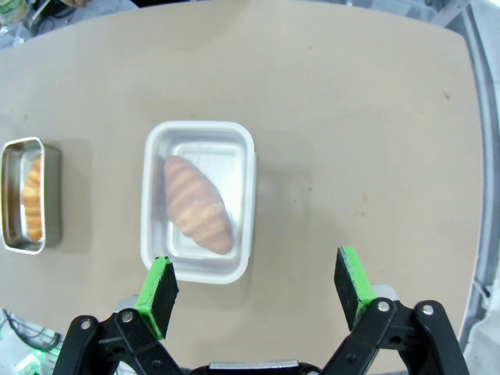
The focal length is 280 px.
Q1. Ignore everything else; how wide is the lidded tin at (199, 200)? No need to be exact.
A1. roughly 0.15 m

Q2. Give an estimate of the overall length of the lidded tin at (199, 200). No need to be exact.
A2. roughly 0.21 m

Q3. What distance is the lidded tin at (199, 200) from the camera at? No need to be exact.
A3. roughly 0.35 m

